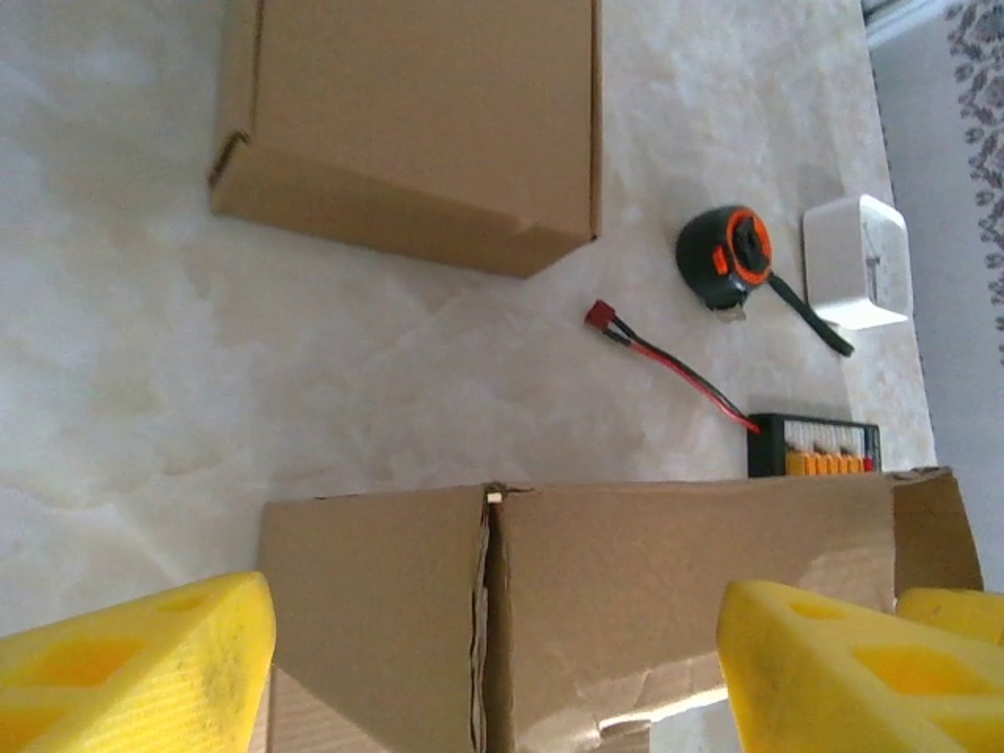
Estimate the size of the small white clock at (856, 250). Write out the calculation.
Physical size ≈ 10.0 cm
Edges: (852, 197), (862, 328)
Apparent size = √((862 − 852)² + (328 − 197)²) = 131 px
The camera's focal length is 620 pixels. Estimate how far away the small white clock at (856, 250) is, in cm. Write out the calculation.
Depth = focal length × physical size ÷ apparent size = 620 × 10.0 ÷ 131 = 47.3 cm
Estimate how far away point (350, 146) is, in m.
0.208
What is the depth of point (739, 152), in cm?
42.8
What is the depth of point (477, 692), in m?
0.106
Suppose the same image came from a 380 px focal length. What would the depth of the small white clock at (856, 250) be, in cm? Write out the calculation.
Depth = focal length × physical size ÷ apparent size = 380 × 10.0 ÷ 131 = 29.0 cm
